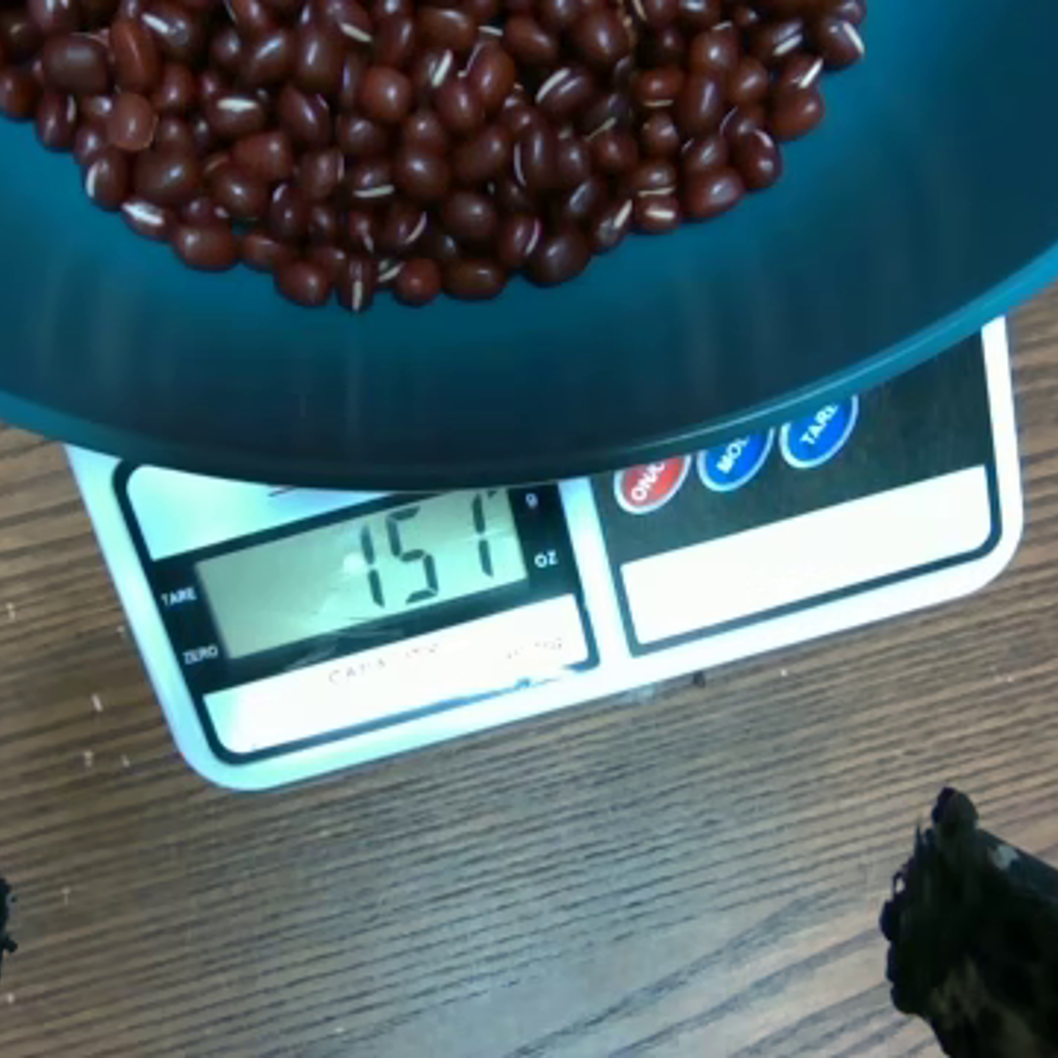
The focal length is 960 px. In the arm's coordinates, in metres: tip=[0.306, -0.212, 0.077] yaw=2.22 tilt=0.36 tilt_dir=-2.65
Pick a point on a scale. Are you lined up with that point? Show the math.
Scale: pixel (365, 621)
Going straight down, the gripper lands at: (441, 687)
Gap right in the image ≈ -0.014 m
Gap up in the image ≈ 0.012 m
Image right, in the arm's axes = (cos(yaw), sin(yaw)) = (cos(2.22), sin(2.22)) = (-0.605, 0.797)
Image up, in the arm's axes = (-sin(yaw), cos(yaw)) = (-0.797, -0.605)
Move = gap right × image right + gap up × image up = -0.014 × (-0.605, 0.797) + 0.012 × (-0.797, -0.605) = (-0.001, -0.018) m
New position = tip + move = (0.306, -0.212) + (-0.001, -0.018) = (0.305, -0.230) m
Length of the move = √((-0.001)² + (-0.018)²) = 0.018 m
Lined up (within 0.02 m)? 0.018 < 0.02, so yes
